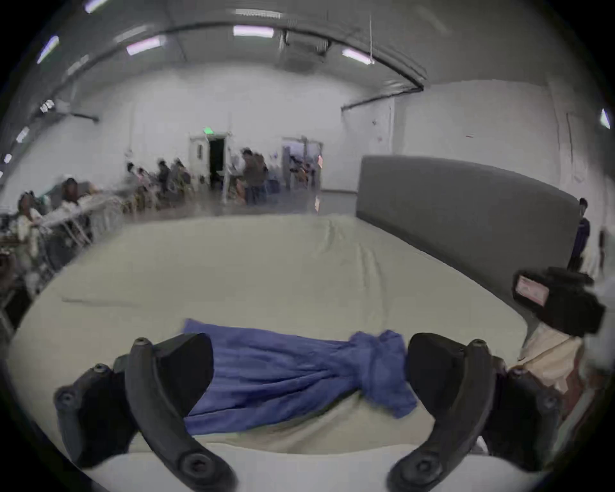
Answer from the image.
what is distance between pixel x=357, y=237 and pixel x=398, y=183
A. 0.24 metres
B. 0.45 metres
B.
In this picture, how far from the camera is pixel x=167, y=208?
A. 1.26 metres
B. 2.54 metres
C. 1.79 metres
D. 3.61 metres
D.
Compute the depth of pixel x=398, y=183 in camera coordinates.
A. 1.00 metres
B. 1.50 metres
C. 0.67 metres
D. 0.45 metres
A.
